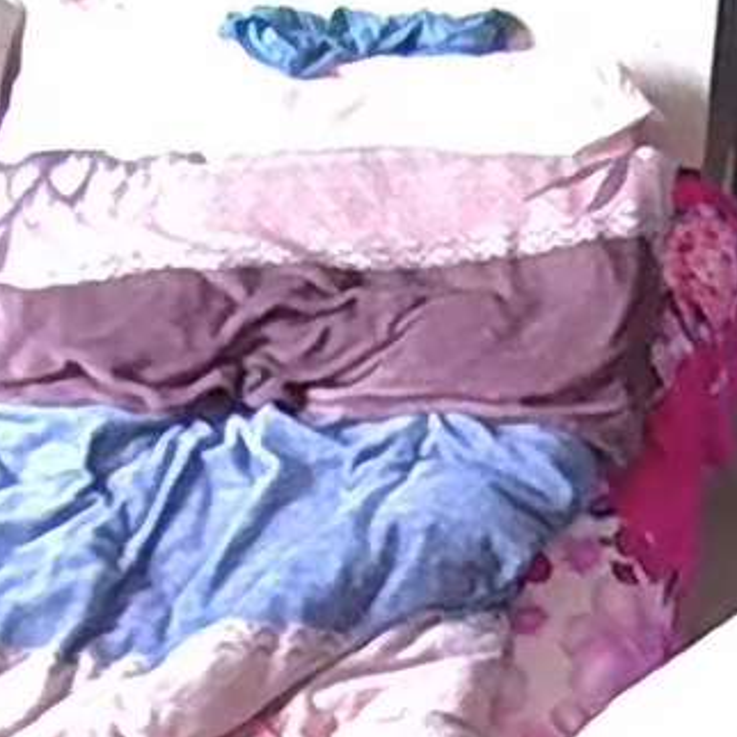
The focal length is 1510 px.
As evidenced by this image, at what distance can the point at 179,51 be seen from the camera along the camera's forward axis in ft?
5.50

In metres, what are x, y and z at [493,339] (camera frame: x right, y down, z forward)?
(0.109, -0.025, 1.318)

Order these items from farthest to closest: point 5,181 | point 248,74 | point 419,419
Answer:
point 248,74
point 5,181
point 419,419

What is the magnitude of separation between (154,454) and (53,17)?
2.032 feet

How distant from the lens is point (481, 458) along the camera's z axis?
4.072 ft

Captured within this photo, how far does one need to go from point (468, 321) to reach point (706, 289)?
0.29 meters

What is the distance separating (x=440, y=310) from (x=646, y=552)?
0.28 m

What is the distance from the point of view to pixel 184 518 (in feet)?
4.23

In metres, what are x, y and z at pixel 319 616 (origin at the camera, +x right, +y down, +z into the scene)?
(-0.037, 0.188, 1.133)

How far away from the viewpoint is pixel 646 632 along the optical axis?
49.02 inches

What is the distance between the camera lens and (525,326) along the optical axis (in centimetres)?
130.9

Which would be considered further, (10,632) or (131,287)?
(131,287)

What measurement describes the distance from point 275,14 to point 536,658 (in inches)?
31.77

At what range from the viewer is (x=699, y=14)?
5.088 feet

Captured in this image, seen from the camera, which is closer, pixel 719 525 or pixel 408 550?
pixel 408 550

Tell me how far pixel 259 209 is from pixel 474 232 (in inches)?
8.00

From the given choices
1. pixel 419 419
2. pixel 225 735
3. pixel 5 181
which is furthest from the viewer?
pixel 5 181

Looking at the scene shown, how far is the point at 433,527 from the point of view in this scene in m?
1.17

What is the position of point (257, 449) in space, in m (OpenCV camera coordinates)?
(-0.097, 0.072, 1.333)

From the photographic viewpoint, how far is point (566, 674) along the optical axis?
117.6 centimetres

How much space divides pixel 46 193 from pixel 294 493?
405 millimetres

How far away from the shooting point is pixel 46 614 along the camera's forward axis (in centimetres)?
121.3

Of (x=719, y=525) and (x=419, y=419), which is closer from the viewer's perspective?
(x=419, y=419)
